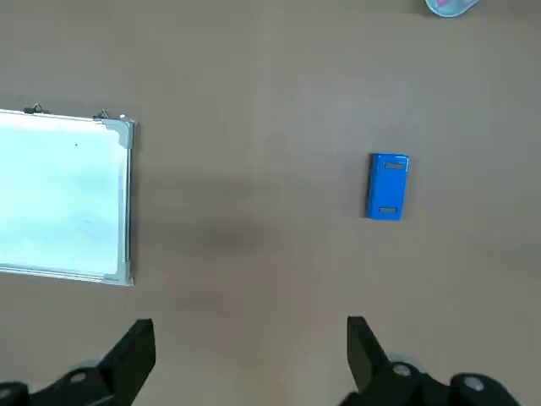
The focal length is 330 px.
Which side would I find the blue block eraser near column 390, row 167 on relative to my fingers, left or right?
right
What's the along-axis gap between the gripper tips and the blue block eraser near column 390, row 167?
38.0 cm
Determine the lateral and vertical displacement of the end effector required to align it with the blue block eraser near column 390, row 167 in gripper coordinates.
19.7 cm to the right, 7.1 cm up
